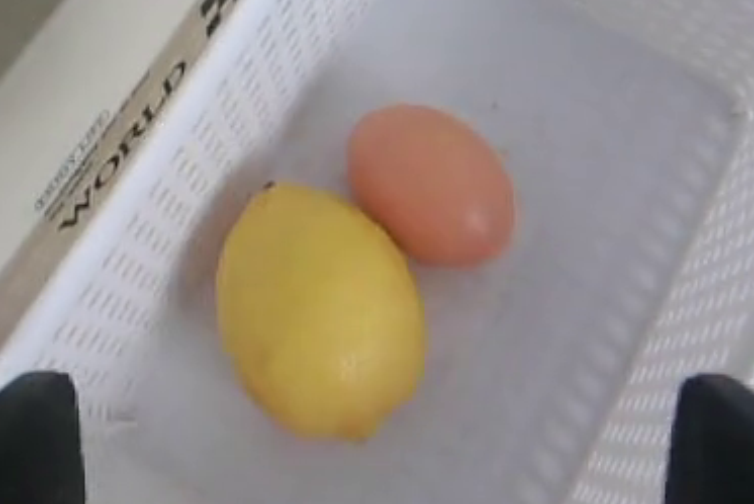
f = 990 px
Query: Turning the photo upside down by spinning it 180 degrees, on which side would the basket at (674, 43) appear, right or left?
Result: left
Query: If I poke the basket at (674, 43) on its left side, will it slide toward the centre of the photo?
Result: no
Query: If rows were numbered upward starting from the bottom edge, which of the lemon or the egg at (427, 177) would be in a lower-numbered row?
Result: the lemon
